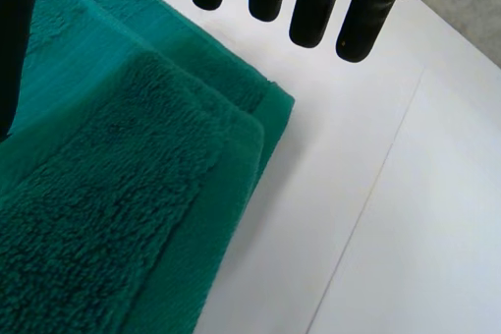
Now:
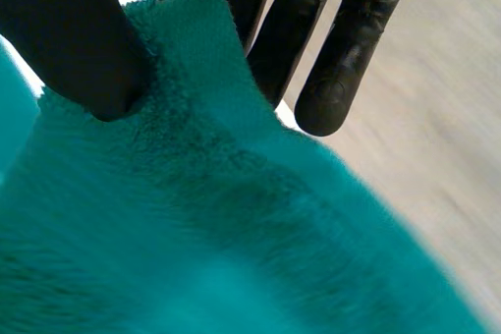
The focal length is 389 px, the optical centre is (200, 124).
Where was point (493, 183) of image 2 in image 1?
out of view
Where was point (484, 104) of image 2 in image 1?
out of view
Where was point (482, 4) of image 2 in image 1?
out of view
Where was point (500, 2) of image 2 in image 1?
out of view
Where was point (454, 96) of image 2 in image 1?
out of view
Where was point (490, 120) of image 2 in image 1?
out of view
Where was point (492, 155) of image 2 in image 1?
out of view
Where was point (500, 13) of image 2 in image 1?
out of view
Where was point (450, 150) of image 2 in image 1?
out of view
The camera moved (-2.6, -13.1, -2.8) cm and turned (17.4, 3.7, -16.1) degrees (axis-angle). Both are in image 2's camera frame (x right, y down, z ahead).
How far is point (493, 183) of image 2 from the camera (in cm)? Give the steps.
In image 1: out of view, so can't triangulate
Estimated depth: about 48.5 cm
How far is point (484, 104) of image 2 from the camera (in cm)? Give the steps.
In image 1: out of view, so can't triangulate
Estimated depth: about 48.5 cm
